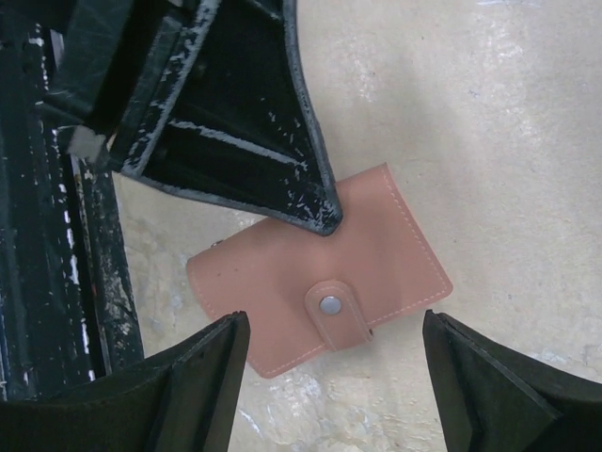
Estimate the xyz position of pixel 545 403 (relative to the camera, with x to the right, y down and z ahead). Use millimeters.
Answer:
(37, 27, 57)

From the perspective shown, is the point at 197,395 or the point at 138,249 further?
the point at 138,249

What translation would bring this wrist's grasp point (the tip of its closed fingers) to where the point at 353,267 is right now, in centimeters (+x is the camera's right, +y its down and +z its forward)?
(1.0, -2.0, 2.7)

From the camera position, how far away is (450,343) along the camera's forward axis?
0.109 metres

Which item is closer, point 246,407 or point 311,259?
point 311,259

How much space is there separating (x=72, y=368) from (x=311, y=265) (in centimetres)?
19.7

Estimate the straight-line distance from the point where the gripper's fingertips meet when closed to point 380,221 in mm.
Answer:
52

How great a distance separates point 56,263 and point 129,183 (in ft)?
0.239

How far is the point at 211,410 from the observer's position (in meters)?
0.106

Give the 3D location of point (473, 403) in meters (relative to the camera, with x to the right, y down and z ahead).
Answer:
(0.040, 0.041, 0.090)

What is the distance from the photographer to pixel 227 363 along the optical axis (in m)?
0.120

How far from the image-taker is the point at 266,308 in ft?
0.597

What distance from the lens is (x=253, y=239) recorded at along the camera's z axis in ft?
0.619

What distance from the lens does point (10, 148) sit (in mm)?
306

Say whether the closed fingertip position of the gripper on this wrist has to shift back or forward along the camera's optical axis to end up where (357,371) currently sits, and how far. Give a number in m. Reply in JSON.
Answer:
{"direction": "forward", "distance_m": 0.087}

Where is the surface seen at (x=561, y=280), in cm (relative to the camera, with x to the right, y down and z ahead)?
(14.1, 2.9, 20.8)

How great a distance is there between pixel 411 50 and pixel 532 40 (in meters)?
0.069

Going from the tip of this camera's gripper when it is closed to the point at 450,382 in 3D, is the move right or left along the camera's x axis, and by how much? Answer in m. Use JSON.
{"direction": "right", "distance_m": 0.029}

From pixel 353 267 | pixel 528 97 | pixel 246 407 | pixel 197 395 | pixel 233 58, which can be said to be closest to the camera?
pixel 197 395

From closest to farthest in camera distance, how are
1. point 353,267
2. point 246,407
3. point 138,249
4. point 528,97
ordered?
1. point 353,267
2. point 528,97
3. point 246,407
4. point 138,249

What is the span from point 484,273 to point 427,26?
0.494ft

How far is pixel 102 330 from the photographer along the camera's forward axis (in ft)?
0.917

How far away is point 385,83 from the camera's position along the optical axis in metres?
0.244

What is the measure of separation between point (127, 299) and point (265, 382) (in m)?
0.107

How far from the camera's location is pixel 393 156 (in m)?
0.238

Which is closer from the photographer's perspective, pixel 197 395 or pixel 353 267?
pixel 197 395

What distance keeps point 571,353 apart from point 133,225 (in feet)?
0.900
